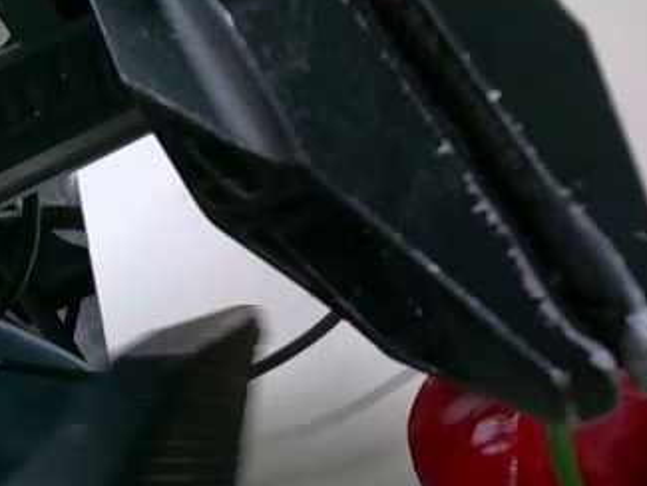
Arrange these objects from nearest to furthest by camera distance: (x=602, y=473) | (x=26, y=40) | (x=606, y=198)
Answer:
1. (x=606, y=198)
2. (x=602, y=473)
3. (x=26, y=40)

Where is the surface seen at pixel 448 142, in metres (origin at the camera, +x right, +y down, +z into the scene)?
(0.010, -0.008, 0.061)

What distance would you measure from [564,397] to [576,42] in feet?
0.095

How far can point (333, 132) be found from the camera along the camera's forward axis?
62 millimetres

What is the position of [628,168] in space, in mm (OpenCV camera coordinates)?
(24, -6, 58)

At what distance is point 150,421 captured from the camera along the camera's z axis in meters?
0.070

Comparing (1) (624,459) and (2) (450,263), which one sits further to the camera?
(1) (624,459)

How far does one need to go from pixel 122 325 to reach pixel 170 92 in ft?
1.169

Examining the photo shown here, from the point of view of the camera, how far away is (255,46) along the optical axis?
65 millimetres

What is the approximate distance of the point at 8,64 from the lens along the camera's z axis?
99 millimetres

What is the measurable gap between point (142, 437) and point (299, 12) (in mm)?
38

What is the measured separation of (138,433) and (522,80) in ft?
0.143

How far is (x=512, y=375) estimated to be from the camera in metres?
0.061

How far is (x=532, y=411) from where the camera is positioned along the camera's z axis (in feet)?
0.203

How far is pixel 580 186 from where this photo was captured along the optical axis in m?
0.057

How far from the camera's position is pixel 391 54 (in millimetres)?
65

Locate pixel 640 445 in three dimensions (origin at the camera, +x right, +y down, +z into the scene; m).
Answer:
(0.035, 0.023, 0.082)

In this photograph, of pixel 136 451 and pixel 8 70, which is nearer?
pixel 136 451

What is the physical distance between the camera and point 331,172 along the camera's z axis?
0.061 metres

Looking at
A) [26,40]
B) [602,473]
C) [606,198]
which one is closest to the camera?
[606,198]

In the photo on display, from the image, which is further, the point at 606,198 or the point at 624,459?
the point at 624,459

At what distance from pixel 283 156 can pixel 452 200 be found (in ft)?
0.045
